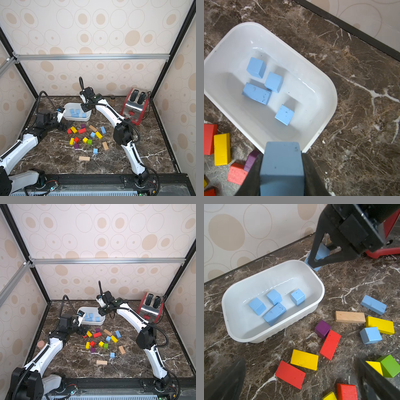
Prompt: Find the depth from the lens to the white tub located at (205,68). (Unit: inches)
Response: About 7.3 inches from the camera.

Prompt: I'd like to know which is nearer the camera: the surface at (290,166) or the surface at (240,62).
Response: The surface at (290,166), by the look of it.

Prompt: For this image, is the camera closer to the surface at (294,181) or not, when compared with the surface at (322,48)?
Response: yes

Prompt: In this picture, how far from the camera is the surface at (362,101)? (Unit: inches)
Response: I'd say 10.8 inches.

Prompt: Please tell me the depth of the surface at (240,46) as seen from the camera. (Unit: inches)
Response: Its depth is about 9.2 inches.

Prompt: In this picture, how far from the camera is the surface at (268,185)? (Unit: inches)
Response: I'd say 2.8 inches.

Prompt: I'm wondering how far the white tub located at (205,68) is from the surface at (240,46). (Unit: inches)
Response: My estimate is 3.5 inches.

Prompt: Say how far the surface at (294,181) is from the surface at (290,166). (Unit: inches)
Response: Estimated: 0.3 inches.

